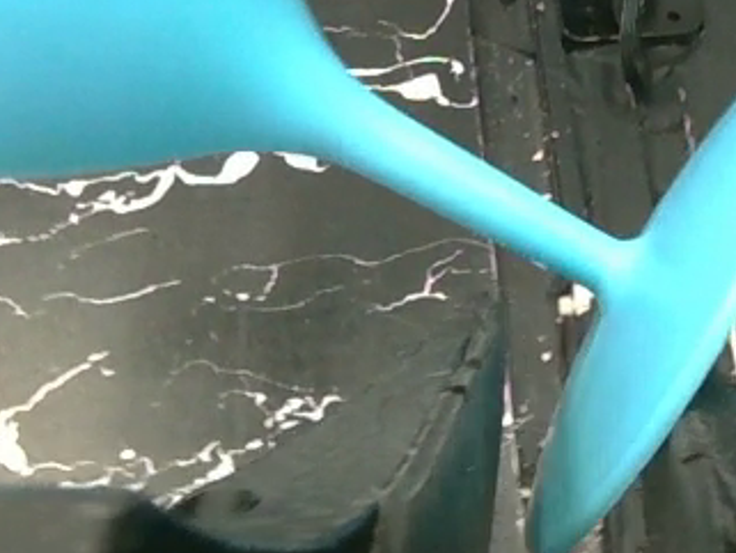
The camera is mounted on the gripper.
Not the pixel distance, the real one: how far is the point at x=3, y=499 from the point at x=675, y=333 (centimetres)?
8.1cm
the depth at the point at x=567, y=28 (centimetres)?
45.8cm
Let me know whether the point at x=675, y=333 is farther from the camera than 22cm. True or false?
false
In this picture, how far from the camera is the point at x=161, y=65 (centimetres)?
12.2cm
